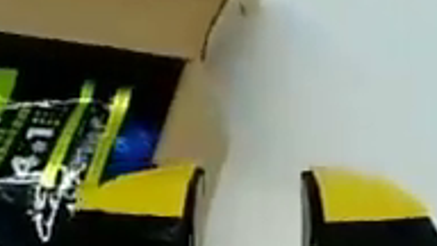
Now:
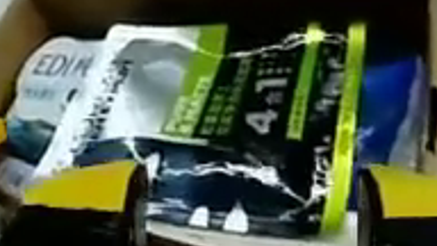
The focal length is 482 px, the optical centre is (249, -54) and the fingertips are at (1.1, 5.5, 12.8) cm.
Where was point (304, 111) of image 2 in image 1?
[60, 162]
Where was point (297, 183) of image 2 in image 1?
[41, 225]
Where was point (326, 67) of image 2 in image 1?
[88, 125]
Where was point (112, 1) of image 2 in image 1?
out of view
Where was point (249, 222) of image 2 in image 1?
out of view
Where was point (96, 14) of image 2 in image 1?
out of view
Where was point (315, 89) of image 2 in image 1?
[73, 144]
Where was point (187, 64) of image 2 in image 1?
out of view
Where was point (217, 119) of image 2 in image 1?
out of view
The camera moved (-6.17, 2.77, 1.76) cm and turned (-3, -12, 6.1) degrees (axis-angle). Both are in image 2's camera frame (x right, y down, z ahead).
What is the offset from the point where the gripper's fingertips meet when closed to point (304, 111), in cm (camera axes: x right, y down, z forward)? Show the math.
Same point in image 1: (60, 162)
Lens distortion: too large to triangulate
Depth ≈ 20.9 cm
Right of the camera ≈ 2.5 cm
Down from the camera ≈ 7.5 cm
From the fingertips = (right, down, depth) − fingertips = (2.5, 7.5, 20.9) − (1.1, 5.5, 12.8) = (1.4, 2.0, 8.1) cm
Between the fingers? no
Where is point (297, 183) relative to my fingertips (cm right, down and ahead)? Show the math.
Same point in image 1: (41, 225)
Lens distortion: too large to triangulate
Depth ≈ 18.0 cm
Right of the camera ≈ 2.0 cm
Down from the camera ≈ 9.7 cm
From the fingertips = (right, down, depth) − fingertips = (2.0, 9.7, 18.0) − (1.1, 5.5, 12.8) = (0.9, 4.2, 5.2) cm
Between the fingers? no
